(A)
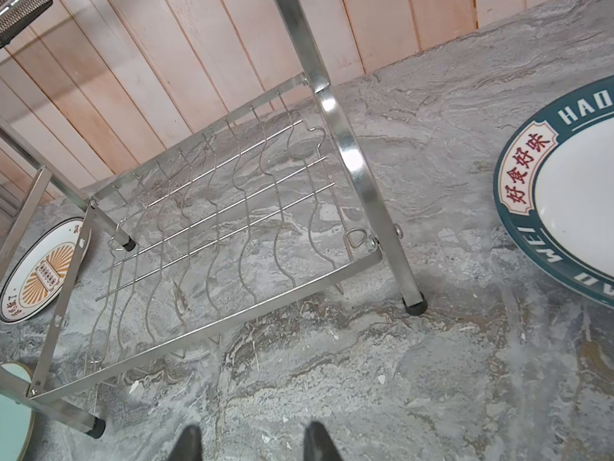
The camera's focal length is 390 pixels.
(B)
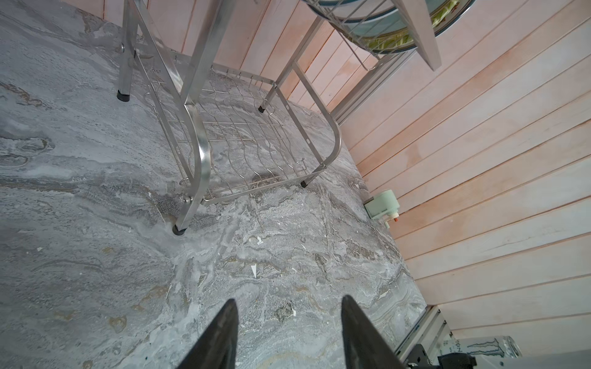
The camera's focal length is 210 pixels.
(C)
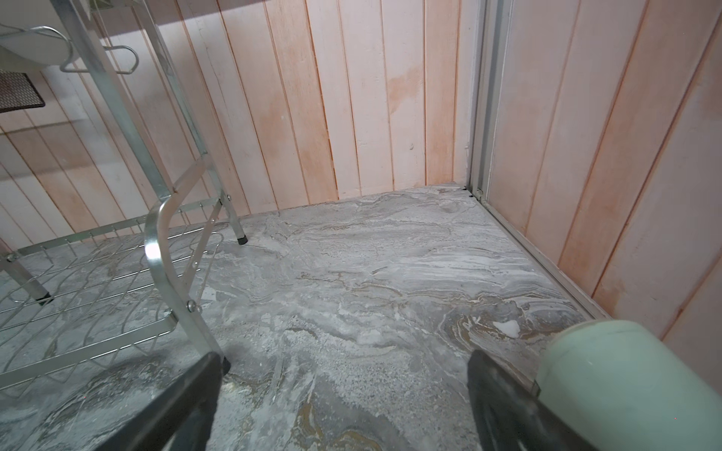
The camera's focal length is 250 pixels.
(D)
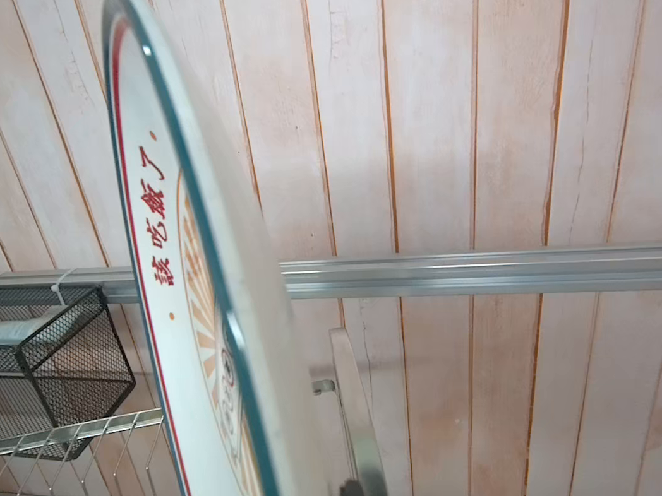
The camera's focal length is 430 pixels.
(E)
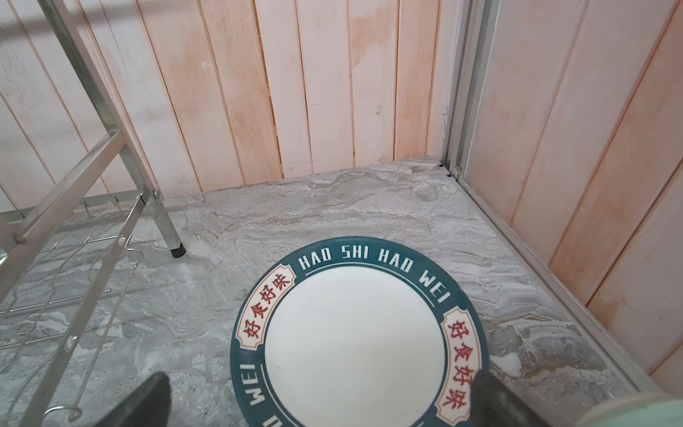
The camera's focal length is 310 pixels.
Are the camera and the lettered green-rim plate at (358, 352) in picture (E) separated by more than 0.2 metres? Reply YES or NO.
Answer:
YES.
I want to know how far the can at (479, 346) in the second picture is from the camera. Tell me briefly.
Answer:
0.482 metres or so.
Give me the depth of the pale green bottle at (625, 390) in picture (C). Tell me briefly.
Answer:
0.114 metres.
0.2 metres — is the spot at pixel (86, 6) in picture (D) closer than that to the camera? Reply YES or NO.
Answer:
NO.
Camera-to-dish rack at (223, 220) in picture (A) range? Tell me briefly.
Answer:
Looks like 0.459 metres.
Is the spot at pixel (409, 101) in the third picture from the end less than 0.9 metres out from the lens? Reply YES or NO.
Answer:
YES.
